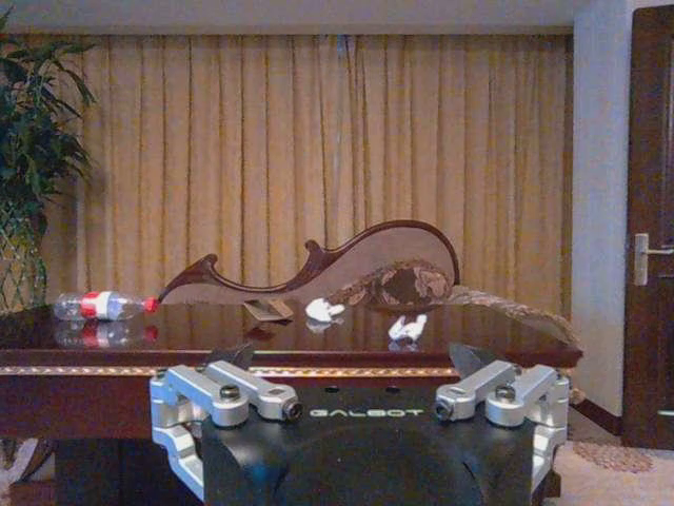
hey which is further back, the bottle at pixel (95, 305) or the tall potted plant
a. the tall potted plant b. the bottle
a
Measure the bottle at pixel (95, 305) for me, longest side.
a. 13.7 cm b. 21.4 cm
b
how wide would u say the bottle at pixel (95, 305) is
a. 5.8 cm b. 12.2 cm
a
